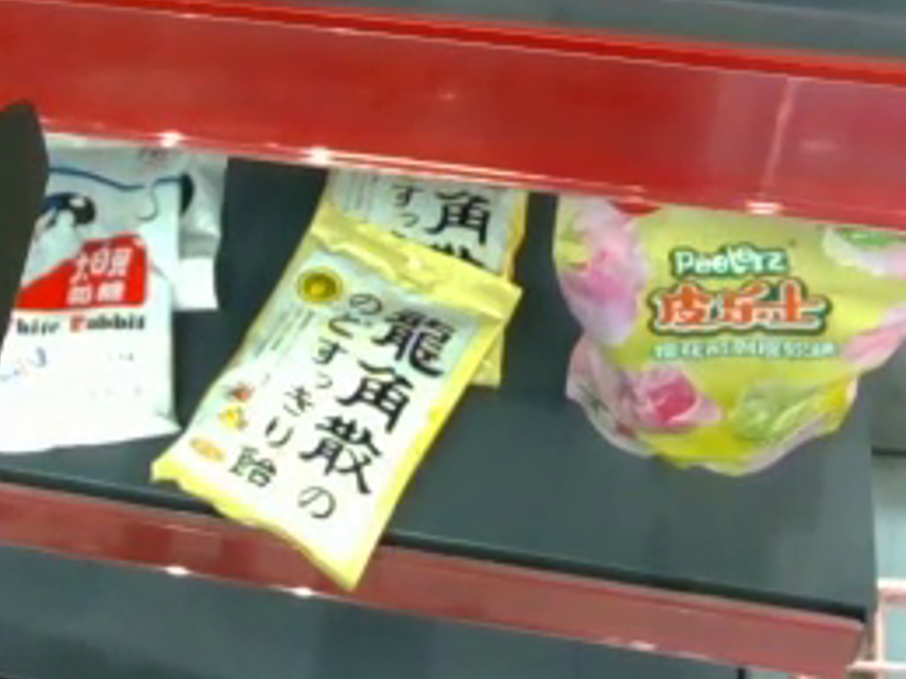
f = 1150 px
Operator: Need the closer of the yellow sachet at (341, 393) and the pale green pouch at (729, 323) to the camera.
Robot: The pale green pouch
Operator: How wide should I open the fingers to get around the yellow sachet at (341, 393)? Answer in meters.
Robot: 0.124m
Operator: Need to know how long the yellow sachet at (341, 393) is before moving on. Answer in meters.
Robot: 0.185m
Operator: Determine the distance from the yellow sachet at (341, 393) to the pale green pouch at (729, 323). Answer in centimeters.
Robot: 22.5cm
